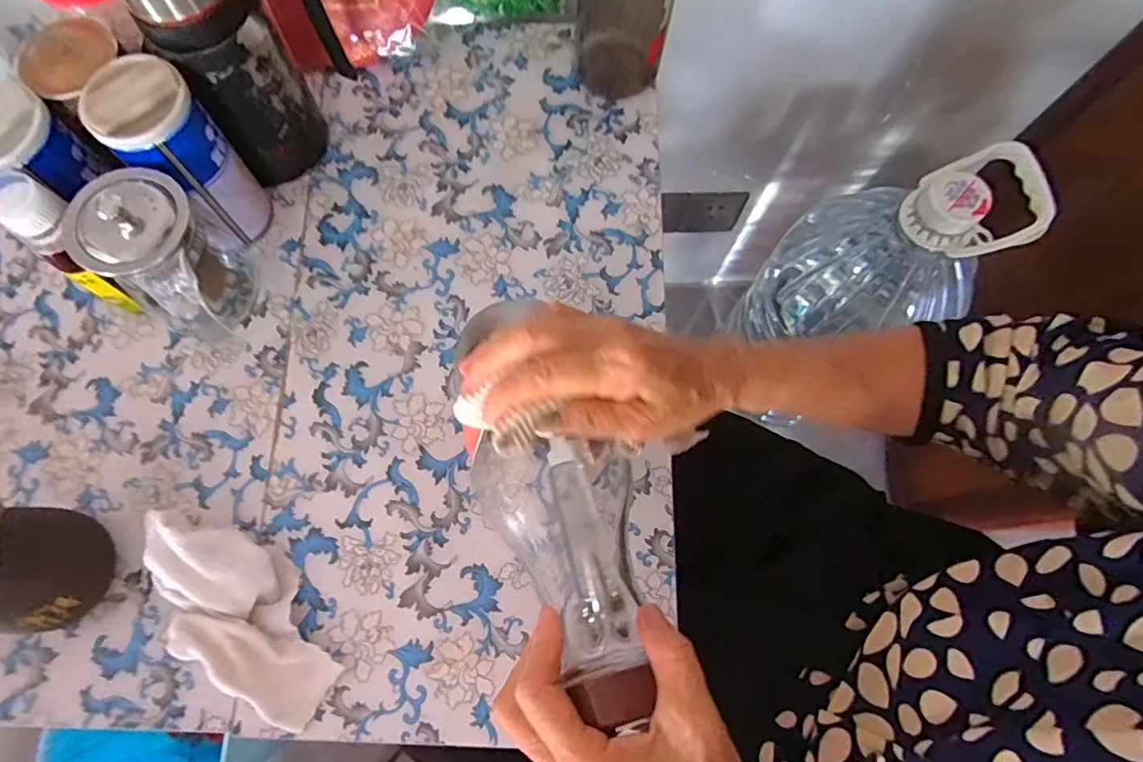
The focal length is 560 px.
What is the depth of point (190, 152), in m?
0.378
